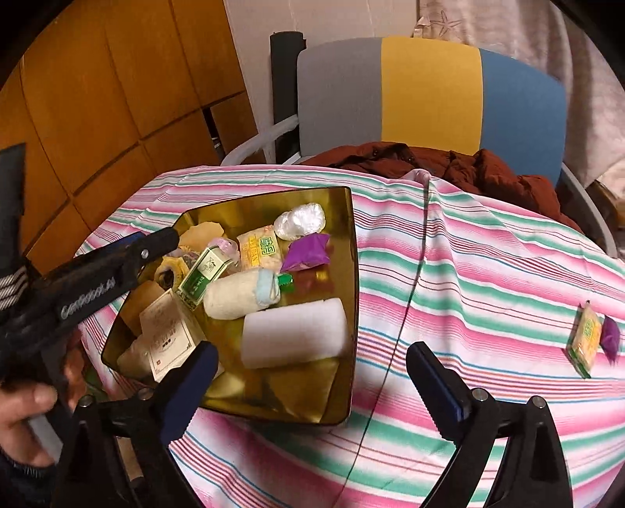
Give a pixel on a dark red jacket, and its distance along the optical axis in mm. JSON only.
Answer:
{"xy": [469, 164], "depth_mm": 561}

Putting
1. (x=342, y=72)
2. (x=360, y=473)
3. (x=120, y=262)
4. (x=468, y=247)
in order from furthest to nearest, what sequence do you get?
(x=342, y=72) → (x=468, y=247) → (x=360, y=473) → (x=120, y=262)

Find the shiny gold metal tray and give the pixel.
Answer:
(354, 250)

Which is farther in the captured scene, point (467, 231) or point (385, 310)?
point (467, 231)

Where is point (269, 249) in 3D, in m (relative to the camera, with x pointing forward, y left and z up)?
(0.292, 0.052, 0.030)

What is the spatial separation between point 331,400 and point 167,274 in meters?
0.247

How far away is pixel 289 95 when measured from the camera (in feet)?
2.973

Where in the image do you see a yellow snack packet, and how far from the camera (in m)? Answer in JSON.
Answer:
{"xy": [260, 246], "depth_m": 0.296}

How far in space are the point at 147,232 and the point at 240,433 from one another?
1.569ft

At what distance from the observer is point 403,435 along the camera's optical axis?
15.2 centimetres

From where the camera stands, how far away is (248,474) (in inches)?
5.83

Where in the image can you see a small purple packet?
[610,338]

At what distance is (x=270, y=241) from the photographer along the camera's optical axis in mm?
303

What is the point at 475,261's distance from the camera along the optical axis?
0.254 meters

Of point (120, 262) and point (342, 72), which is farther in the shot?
point (342, 72)

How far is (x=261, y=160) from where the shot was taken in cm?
136.8

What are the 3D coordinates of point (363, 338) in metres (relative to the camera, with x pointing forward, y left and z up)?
(0.217, -0.049, -0.061)

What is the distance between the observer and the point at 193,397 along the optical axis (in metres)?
0.080

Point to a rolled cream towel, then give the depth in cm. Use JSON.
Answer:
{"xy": [238, 293], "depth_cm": 21.8}

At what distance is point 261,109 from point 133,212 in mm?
1098

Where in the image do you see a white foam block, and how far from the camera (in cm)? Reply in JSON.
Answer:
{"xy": [295, 332], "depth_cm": 20.4}

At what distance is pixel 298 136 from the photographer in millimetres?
1006

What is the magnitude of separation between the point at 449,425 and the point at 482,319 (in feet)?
0.649
